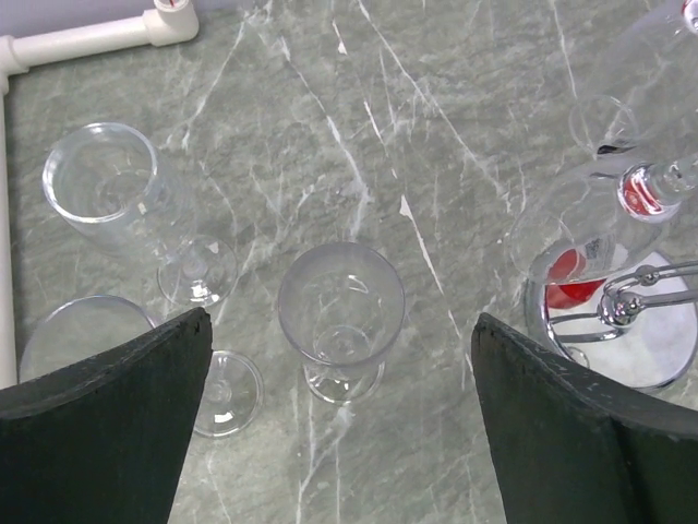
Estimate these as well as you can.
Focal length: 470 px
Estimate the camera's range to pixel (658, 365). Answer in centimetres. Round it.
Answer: Estimated at 37 centimetres.
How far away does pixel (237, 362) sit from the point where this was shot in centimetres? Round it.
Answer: The depth is 39 centimetres.
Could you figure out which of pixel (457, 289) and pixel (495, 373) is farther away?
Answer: Probably pixel (457, 289).
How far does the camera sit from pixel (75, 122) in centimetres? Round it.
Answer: Somewhere near 46 centimetres.
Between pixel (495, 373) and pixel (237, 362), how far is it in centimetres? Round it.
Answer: The distance is about 30 centimetres.
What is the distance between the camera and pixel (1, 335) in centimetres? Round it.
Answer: It's roughly 37 centimetres from the lens.
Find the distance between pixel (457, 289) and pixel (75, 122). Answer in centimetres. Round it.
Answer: Somewhere around 40 centimetres.
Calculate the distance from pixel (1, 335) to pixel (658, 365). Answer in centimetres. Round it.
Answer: About 53 centimetres.
